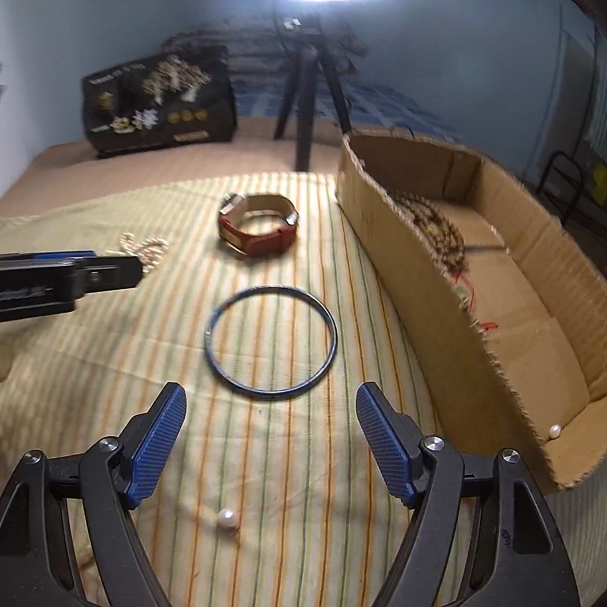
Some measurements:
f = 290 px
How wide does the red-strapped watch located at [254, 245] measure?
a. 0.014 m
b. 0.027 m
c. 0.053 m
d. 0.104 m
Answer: c
